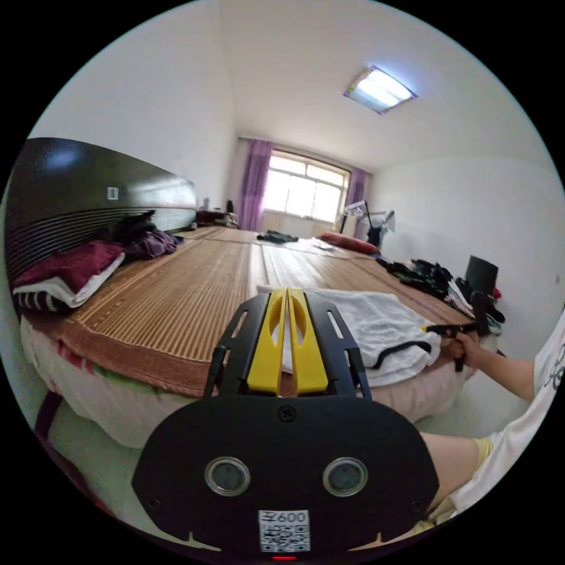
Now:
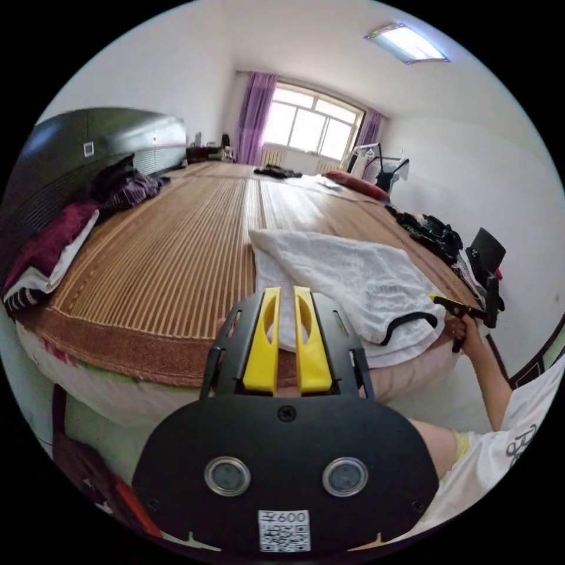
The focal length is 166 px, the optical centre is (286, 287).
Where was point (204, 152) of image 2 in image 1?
[211, 217]
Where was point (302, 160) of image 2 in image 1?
[299, 225]
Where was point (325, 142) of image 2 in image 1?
[318, 206]
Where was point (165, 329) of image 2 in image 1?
[189, 354]
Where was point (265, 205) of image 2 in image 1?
[268, 268]
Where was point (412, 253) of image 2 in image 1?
[403, 296]
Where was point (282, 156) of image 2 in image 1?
[280, 222]
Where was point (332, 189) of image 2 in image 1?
[326, 250]
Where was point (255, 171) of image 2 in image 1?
[258, 237]
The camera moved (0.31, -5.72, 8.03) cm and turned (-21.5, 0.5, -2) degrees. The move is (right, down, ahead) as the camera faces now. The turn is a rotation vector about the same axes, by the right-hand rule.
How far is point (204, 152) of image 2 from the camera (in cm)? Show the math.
In image 1: (211, 217)
Lens distortion: too large to triangulate
Depth ≈ 200.2 cm
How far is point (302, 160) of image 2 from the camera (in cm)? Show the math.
In image 1: (299, 225)
Lens distortion: too large to triangulate
Depth ≈ 441.1 cm
